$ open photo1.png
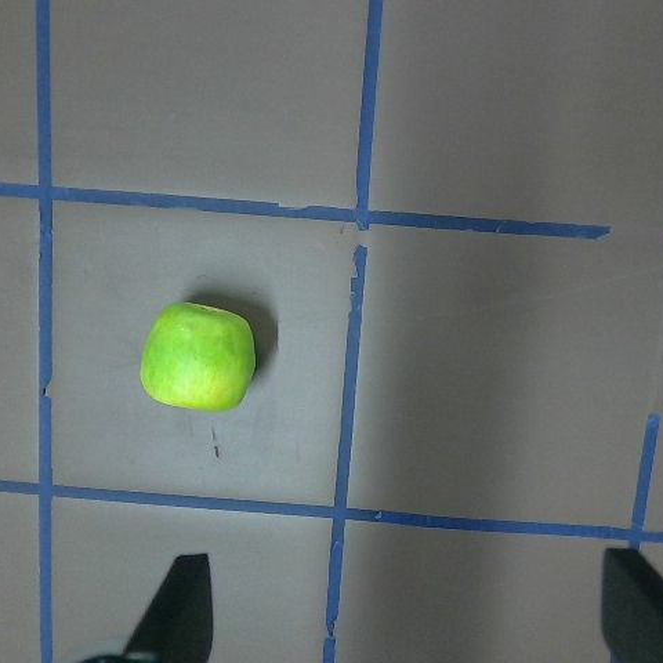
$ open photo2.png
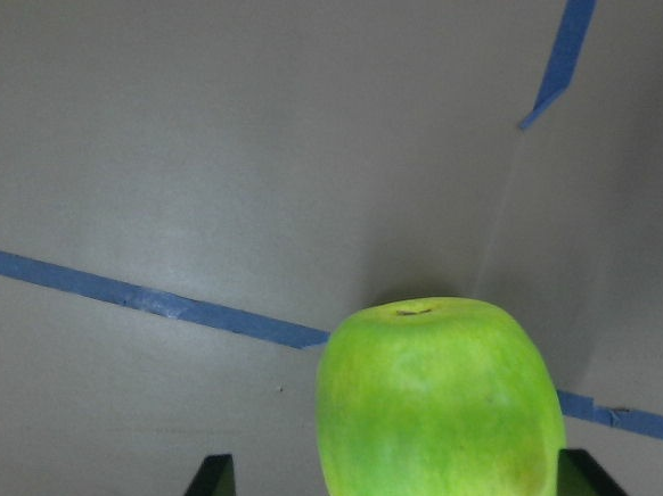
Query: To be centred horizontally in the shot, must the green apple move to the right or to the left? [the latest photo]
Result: left
